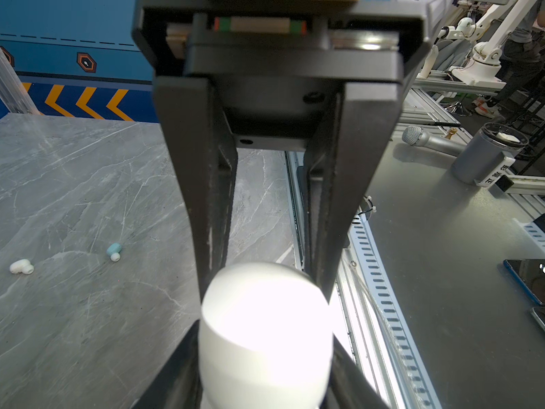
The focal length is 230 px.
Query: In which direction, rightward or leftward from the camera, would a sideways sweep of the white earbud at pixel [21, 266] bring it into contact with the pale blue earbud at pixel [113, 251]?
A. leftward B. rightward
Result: B.
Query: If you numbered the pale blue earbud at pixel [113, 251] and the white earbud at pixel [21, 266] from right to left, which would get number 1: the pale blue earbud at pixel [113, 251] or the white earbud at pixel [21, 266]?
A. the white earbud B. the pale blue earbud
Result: B.
